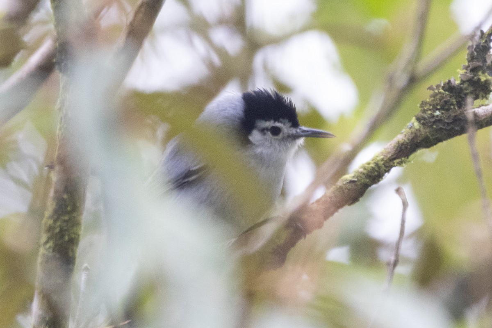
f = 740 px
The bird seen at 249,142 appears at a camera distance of 22.2 centimetres.
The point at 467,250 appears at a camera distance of 15.4 centimetres.
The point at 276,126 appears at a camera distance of 22.6 centimetres.
